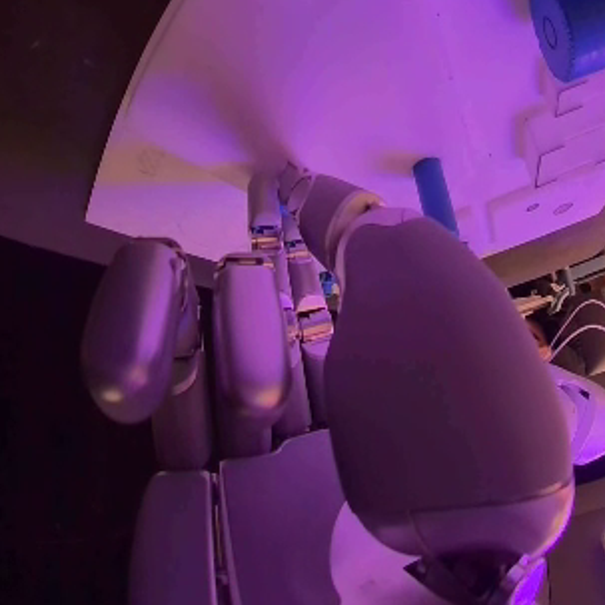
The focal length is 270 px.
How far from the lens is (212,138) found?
128mm

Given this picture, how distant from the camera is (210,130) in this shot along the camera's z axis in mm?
123

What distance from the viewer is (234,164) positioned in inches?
5.79

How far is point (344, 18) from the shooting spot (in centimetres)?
7.6

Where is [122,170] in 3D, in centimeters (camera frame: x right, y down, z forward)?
(-11.3, -6.0, 14.0)

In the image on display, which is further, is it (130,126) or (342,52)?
(130,126)

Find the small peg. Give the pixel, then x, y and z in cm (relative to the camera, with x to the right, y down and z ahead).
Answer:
(434,190), at (6.9, -4.7, 12.5)

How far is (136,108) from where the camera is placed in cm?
10.5

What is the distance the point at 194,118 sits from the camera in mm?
115

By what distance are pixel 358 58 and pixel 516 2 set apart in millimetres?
70

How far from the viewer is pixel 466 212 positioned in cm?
20.1

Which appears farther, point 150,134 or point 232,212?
point 232,212

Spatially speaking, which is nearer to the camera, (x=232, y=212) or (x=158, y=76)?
(x=158, y=76)

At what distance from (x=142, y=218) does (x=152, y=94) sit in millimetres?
104

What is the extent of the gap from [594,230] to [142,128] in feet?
1.926

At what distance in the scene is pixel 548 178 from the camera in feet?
0.396

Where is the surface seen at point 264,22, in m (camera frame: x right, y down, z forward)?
(-0.018, -0.081, 0.077)

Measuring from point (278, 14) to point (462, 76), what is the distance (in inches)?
3.37
